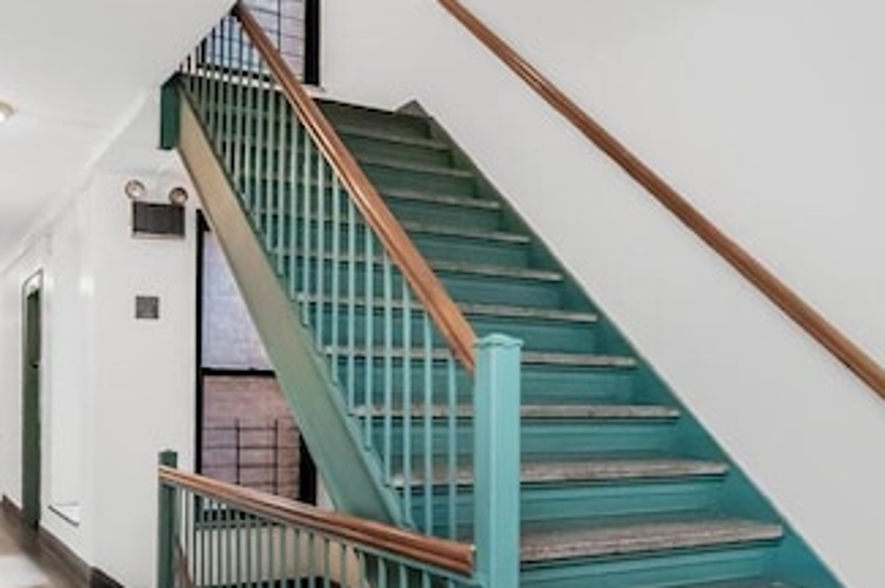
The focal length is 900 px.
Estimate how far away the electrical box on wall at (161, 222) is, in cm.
507.4
